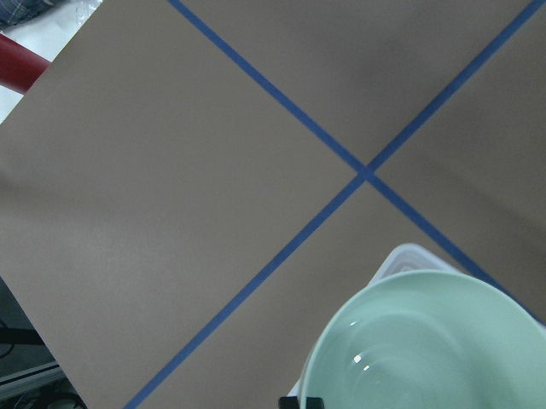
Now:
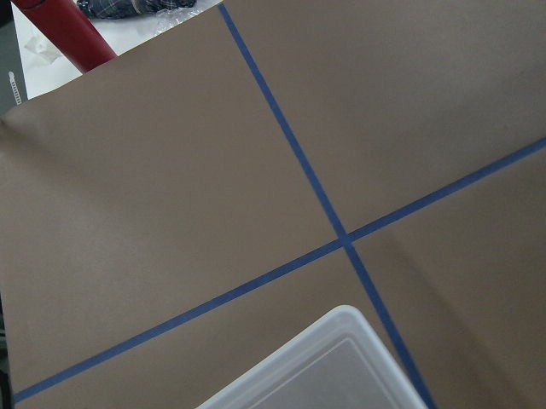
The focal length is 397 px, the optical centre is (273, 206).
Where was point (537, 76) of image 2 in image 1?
out of view
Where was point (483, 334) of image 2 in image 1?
out of view
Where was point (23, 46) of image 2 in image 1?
out of view
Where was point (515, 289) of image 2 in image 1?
out of view
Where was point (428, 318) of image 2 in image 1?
[505, 148]
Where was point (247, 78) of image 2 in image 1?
out of view
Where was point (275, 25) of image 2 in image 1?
out of view
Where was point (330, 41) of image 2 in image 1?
out of view
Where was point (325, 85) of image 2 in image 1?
out of view
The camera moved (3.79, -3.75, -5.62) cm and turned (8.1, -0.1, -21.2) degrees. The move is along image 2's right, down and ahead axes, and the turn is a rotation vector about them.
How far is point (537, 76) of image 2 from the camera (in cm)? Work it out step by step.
Same point in image 1: out of view, so can't triangulate
Estimated depth: about 43.9 cm
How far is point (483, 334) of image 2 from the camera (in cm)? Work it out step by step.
Same point in image 1: out of view, so can't triangulate
Estimated depth: about 36.3 cm
